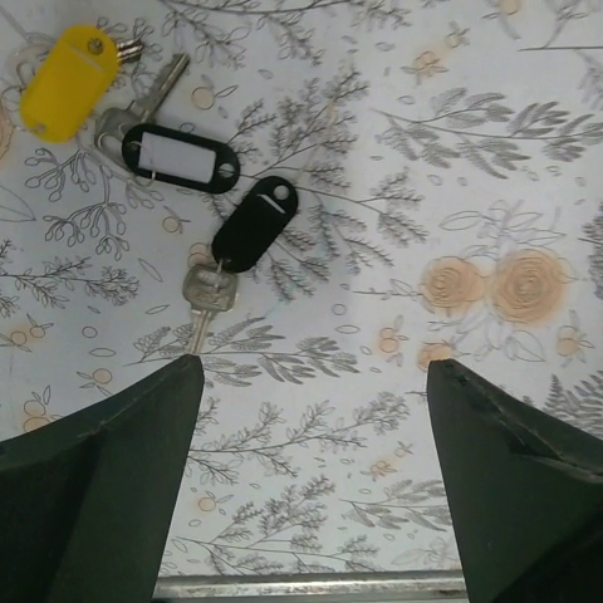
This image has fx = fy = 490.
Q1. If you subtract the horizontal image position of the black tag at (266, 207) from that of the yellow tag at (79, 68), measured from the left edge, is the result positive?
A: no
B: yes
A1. A

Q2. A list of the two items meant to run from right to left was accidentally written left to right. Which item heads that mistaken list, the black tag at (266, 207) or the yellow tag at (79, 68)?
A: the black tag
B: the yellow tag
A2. B

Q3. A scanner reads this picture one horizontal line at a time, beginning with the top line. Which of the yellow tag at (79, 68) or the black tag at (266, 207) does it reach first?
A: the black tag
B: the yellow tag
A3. B

